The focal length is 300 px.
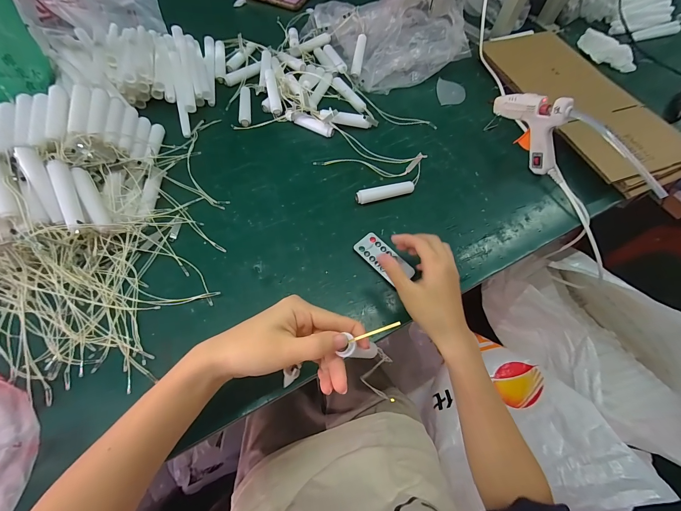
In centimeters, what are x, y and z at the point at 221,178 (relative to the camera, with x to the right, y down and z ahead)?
(-18.4, -12.0, 46.1)

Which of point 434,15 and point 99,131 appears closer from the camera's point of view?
point 99,131

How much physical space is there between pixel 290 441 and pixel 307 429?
34 millimetres

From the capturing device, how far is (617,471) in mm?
399

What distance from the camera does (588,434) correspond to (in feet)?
1.426

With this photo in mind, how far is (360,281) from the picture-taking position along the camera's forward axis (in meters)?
0.389

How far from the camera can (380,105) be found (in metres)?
0.561

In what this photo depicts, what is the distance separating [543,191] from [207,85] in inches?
23.78

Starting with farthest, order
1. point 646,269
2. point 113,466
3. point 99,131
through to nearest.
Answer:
point 646,269, point 99,131, point 113,466

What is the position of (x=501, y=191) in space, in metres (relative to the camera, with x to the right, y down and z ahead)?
(0.257, -0.103, 0.478)

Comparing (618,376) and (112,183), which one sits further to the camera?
(618,376)

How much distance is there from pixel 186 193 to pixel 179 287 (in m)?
0.148

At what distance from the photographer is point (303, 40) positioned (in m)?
0.615

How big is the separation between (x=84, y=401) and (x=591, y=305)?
1.075 m

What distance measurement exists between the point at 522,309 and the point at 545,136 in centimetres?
34.1

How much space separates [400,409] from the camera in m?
0.551

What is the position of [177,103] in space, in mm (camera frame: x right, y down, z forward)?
(-268, -250, 491)

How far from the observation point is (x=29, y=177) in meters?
0.344

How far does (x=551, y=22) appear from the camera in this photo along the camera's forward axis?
770 millimetres

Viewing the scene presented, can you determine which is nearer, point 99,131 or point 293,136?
point 99,131

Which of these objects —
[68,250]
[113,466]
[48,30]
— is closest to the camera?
[113,466]

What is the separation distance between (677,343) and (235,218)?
806 millimetres

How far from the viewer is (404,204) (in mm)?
450
